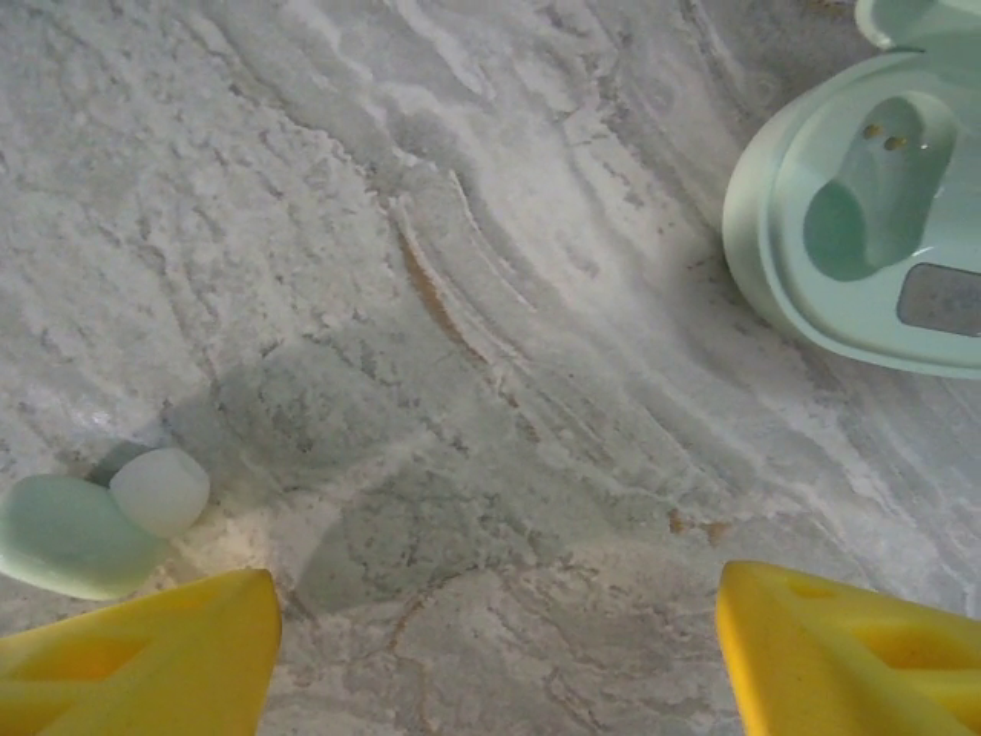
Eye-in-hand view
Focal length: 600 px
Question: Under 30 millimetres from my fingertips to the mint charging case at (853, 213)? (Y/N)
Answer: N

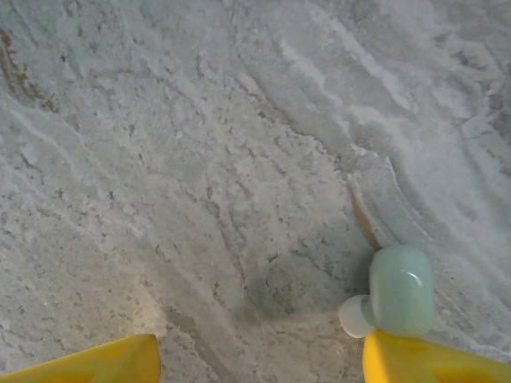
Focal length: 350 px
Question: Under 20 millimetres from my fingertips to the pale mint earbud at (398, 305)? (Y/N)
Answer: N

